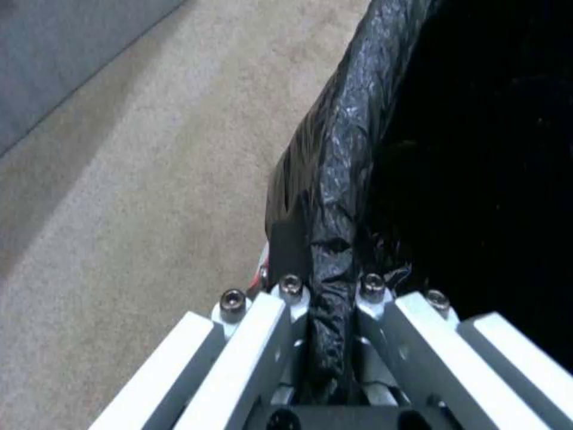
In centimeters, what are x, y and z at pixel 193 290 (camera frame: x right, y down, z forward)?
(-12.5, 7.6, 38.8)

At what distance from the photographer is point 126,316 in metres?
0.37

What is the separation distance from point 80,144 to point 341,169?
49.8cm

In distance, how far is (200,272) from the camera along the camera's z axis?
0.40m

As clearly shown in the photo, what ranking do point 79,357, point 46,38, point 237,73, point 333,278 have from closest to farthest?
point 333,278 < point 79,357 < point 46,38 < point 237,73

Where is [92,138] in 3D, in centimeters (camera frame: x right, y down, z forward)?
(-31.0, -9.1, 46.0)

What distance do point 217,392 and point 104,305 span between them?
383mm

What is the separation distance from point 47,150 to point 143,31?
0.23 m

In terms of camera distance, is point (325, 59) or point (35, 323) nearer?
point (35, 323)

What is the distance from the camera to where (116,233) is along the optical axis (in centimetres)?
40.8

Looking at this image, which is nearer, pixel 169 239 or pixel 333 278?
pixel 333 278

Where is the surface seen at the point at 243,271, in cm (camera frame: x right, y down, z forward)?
(-6.0, 5.9, 40.3)

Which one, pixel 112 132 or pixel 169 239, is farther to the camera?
pixel 112 132

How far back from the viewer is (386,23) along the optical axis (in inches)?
4.29

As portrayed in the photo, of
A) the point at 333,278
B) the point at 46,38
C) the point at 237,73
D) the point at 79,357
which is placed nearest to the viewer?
the point at 333,278

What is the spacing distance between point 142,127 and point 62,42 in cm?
13.9

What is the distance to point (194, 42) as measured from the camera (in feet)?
1.84

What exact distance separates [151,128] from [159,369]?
1.549ft

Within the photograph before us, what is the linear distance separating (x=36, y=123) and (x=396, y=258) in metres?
0.55

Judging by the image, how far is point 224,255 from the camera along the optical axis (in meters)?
0.41

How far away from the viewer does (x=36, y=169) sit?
43.2 centimetres

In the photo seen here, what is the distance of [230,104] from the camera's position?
0.51 meters

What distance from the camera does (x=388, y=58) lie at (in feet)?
0.36
